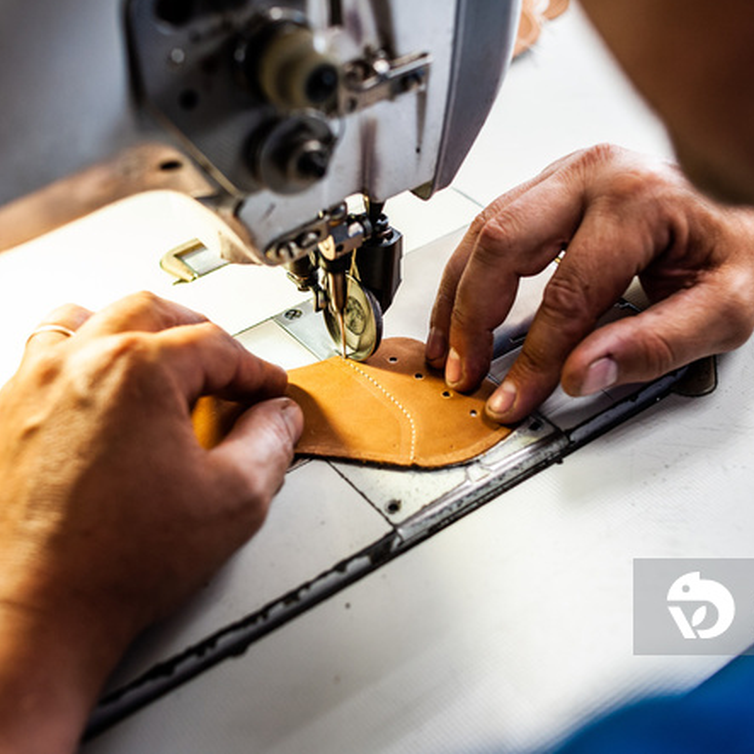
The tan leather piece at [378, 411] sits 0.412 m from the camera.
